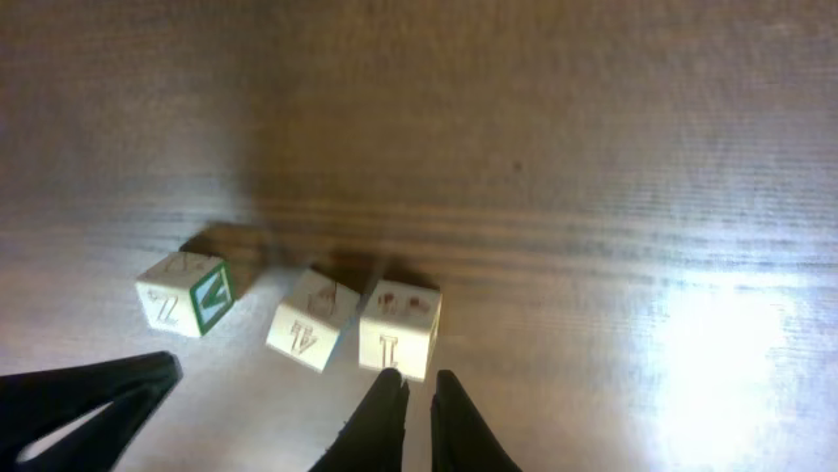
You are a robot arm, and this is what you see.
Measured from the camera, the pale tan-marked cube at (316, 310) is 18.9 centimetres away.
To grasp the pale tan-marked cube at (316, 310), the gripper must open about 2.9 centimetres.
